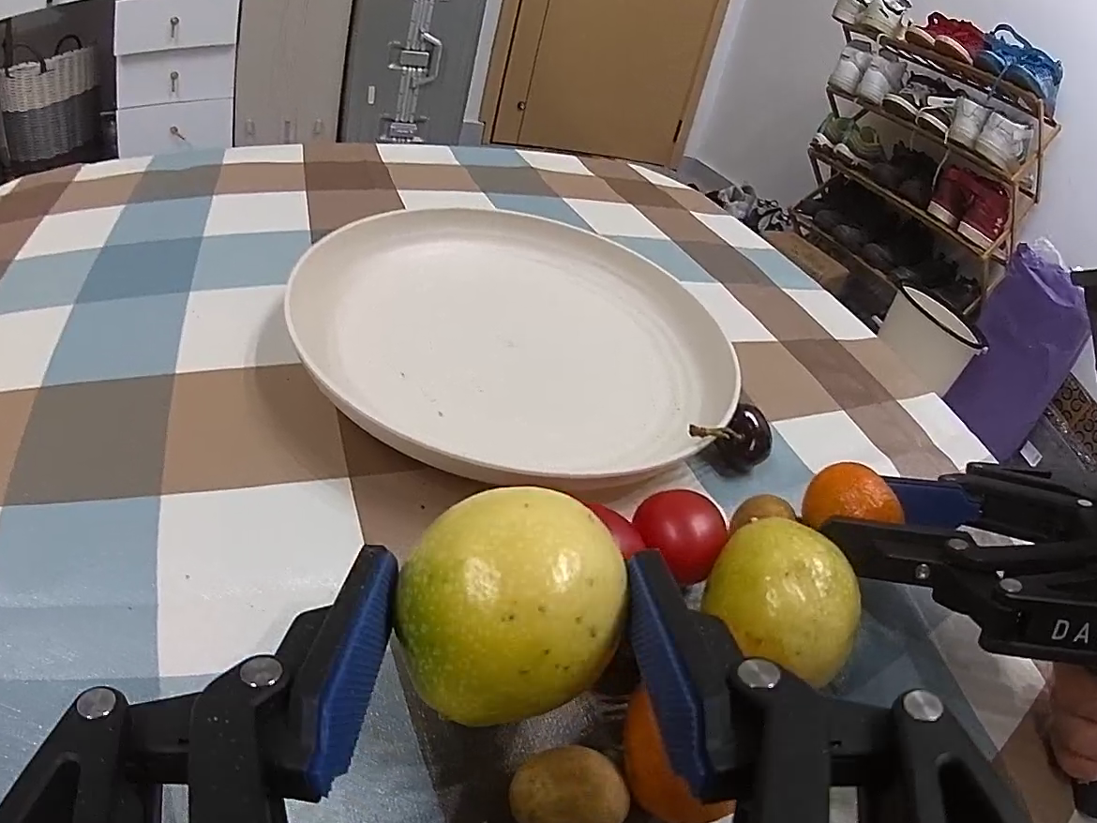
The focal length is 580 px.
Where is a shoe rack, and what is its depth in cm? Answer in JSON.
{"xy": [927, 135], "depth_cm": 111.7}
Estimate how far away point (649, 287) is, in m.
0.309
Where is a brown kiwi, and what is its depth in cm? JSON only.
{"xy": [567, 794], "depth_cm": 10.9}
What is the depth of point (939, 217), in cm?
115.8
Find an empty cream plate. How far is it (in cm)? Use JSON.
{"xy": [431, 265], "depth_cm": 31.1}
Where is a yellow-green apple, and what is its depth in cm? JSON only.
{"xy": [510, 601], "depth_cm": 10.3}
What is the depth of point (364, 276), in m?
0.287
